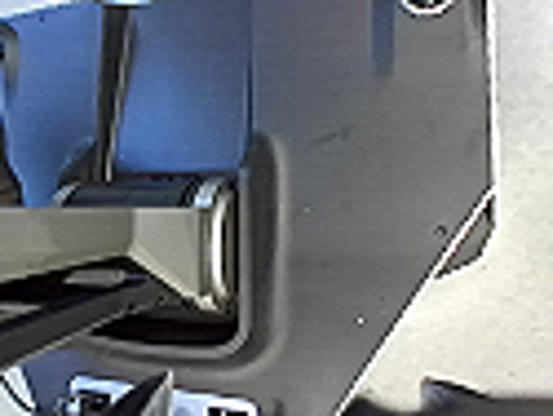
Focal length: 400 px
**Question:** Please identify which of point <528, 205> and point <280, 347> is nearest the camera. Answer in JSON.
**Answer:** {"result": "point <280, 347>"}

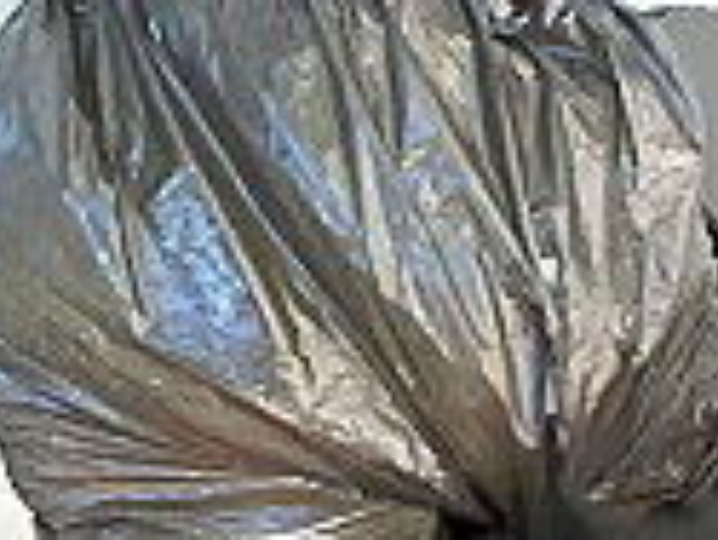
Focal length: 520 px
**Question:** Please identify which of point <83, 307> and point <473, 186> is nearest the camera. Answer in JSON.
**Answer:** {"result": "point <473, 186>"}

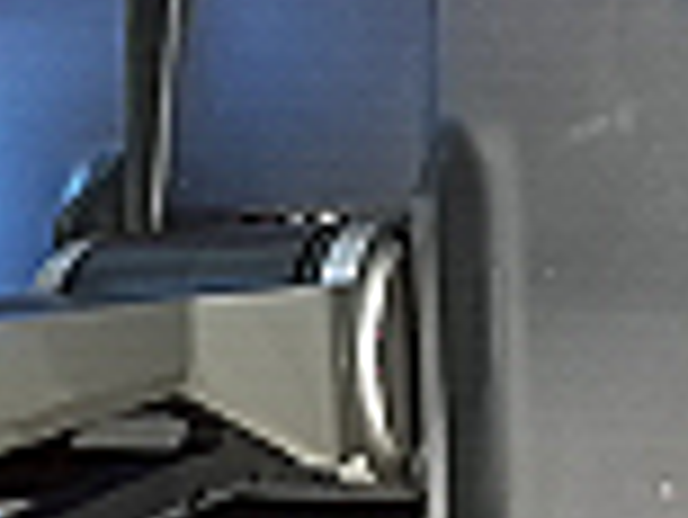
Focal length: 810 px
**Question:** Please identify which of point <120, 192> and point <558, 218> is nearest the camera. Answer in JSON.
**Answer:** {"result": "point <558, 218>"}

